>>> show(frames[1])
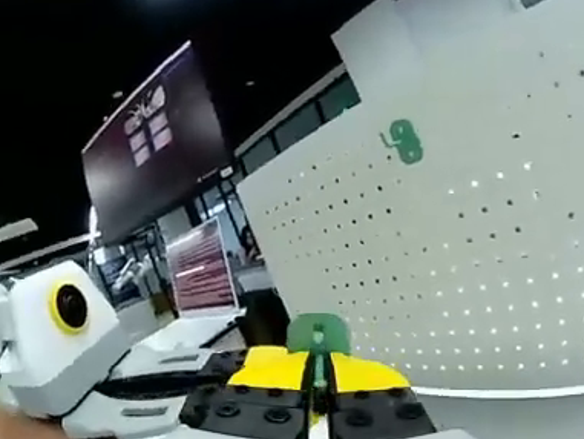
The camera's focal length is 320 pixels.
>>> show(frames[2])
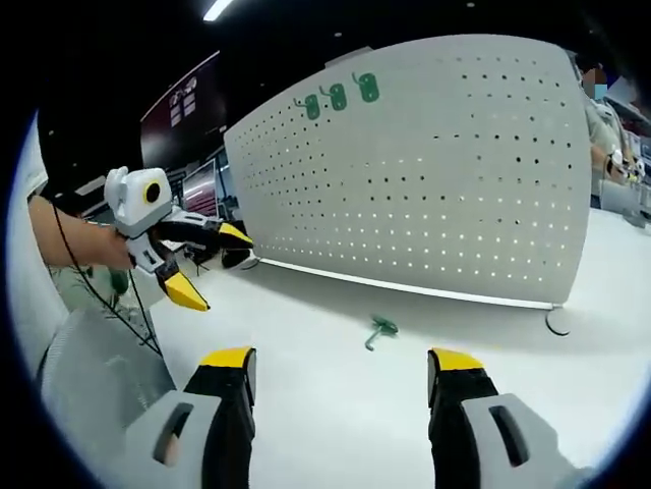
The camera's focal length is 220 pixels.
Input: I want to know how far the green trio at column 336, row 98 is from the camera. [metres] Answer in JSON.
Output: {"value_m": 0.261}
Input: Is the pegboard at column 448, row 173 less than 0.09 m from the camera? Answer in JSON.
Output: {"value": false}
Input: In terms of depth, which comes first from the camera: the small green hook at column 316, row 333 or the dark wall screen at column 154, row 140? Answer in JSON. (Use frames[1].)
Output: {"value": "small green hook"}
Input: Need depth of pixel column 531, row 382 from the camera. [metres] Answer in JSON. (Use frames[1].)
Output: {"value_m": 0.249}
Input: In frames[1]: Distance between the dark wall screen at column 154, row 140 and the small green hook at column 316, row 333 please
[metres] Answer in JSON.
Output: {"value_m": 0.764}
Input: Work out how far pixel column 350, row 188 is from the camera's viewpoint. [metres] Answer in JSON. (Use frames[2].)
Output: {"value_m": 0.321}
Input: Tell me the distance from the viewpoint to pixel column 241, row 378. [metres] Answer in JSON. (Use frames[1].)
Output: {"value_m": 0.085}
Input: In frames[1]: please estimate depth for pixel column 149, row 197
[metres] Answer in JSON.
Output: {"value_m": 0.796}
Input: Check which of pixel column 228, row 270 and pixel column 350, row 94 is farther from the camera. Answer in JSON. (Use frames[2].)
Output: {"value": "pixel column 228, row 270"}
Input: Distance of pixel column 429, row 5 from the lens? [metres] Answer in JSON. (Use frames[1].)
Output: {"value_m": 2.204}
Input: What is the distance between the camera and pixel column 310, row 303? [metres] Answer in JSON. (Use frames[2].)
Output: {"value_m": 0.361}
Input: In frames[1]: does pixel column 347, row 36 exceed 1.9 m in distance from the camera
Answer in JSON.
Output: {"value": true}
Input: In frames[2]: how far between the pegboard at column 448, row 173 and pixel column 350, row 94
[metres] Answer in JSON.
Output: {"value_m": 0.175}
